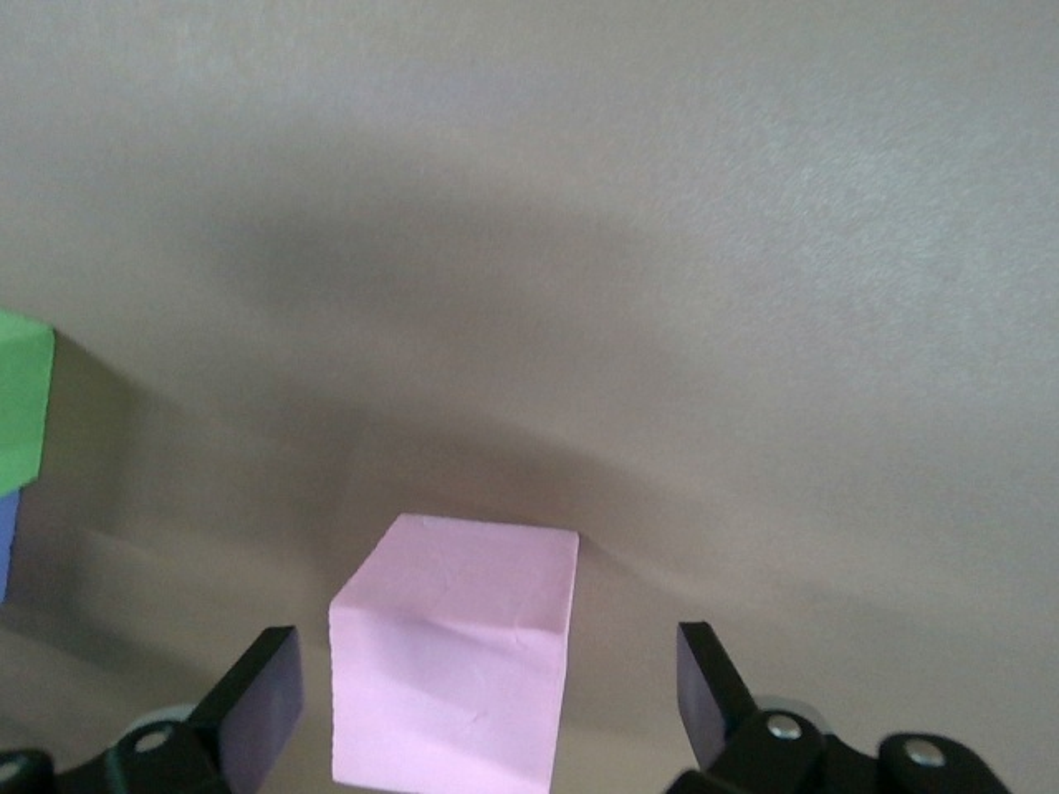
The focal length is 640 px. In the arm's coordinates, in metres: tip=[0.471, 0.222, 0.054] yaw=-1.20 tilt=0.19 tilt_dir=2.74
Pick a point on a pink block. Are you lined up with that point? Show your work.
Pink block: pixel (455, 670)
Going straight down, the gripper lands at: (491, 632)
Gap right in the image ≈ -0.007 m
Gap up in the image ≈ -0.005 m
Image right, in the arm's axes = (cos(yaw), sin(yaw)) = (cos(-1.20), sin(-1.20)) = (0.362, -0.932)
Image up, in the arm's axes = (-sin(yaw), cos(yaw)) = (0.932, 0.362)
Move = gap right × image right + gap up × image up = -0.007 × (0.362, -0.932) + (-0.005) × (0.932, 0.362) = (-0.007, 0.005) m
Goal = tip + move = (0.471, 0.222) + (-0.007, 0.005) = (0.464, 0.227) m
Distance to move = √((-0.007)² + 0.005²) = 0.009 m
Lined up (within 0.02 m)? 0.009 < 0.02, so yes
